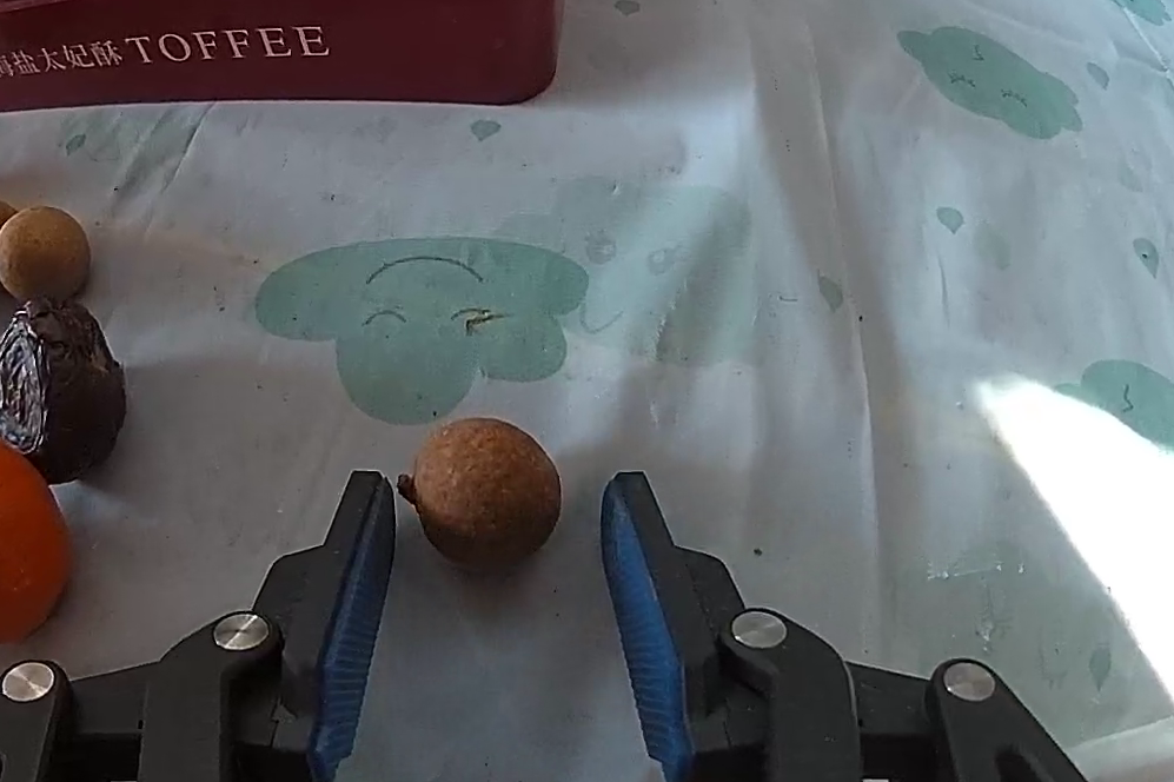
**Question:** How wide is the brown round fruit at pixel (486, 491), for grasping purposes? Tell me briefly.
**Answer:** The brown round fruit at pixel (486, 491): about 0.9 inches.

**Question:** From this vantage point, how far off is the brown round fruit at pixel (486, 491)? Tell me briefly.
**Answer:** About 4.3 inches.

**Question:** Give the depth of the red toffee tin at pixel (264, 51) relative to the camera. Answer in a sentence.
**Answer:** The camera is 6.9 inches from the red toffee tin at pixel (264, 51).

